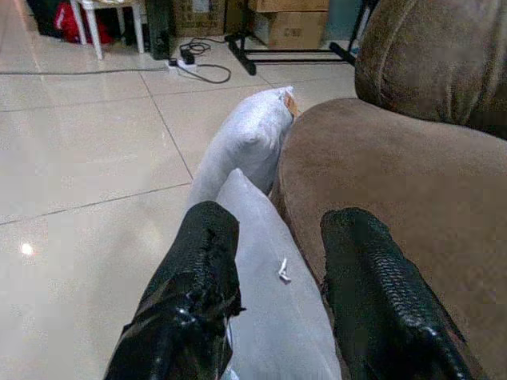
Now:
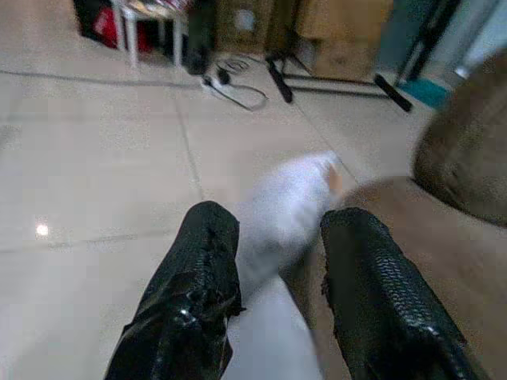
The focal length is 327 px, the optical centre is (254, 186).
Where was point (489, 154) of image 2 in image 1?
[408, 58]
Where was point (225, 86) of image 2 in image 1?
[191, 65]
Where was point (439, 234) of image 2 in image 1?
[376, 123]
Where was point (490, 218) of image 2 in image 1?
[418, 113]
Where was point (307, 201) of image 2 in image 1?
[269, 115]
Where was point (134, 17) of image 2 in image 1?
[93, 6]
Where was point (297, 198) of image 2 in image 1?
[260, 113]
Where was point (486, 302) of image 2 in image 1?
[411, 157]
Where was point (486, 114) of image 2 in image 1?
[401, 25]
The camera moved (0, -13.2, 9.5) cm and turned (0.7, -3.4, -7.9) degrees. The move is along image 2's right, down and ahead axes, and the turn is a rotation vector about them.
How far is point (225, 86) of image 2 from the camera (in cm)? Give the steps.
Same point in image 1: (191, 65)
Lens distortion: small
Corrected for the turn = (191, 65) rotated by (-0.7, 3.4, 7.9) degrees = (228, 64)
Parallax in y = 64 - 86 = -22 px
Pixels from centre = 64 - 186 = -122 px
Depth = (focal length * move down - pixels from centre * move ahead) / parallax = (327 * (-13.2) - (-122) * 9.5) / (-22) = (-4316.4 - (-1159)) / (-22) = -3157.4 / (-22) = 143.5 cm
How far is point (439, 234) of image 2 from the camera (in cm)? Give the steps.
Same point in image 1: (376, 123)
Lens distortion: small
Corrected for the turn = (376, 123) rotated by (-0.7, 3.4, 7.9) degrees = (406, 145)
Parallax in y = 145 - 234 = -89 px
Pixels from centre = 145 - 186 = -41 px
Depth = (focal length * move down - pixels from centre * move ahead) / parallax = (327 * (-13.2) - (-41) * 9.5) / (-89) = (-4316.4 - (-389.5)) / (-89) = -3926.9 / (-89) = 44.1 cm
